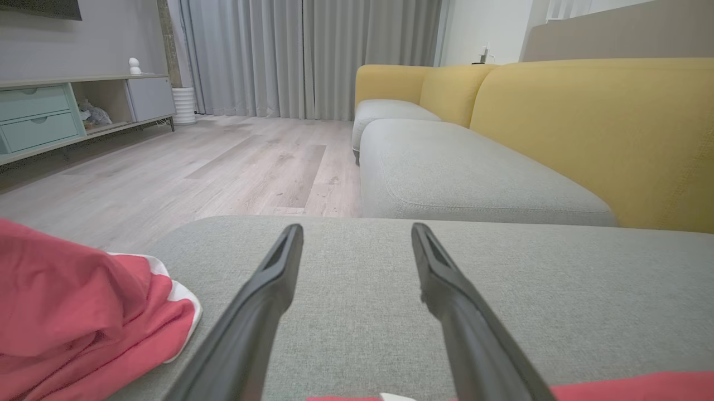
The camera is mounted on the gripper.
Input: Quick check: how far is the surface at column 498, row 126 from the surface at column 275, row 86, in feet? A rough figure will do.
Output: 10
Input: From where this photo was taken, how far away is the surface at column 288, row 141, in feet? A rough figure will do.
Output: 8
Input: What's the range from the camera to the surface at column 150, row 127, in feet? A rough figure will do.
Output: 9
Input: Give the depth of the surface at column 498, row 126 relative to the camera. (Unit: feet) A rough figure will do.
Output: 4
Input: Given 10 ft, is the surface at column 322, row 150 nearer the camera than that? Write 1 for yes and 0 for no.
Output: 1
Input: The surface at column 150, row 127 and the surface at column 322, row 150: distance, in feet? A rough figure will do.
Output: 6
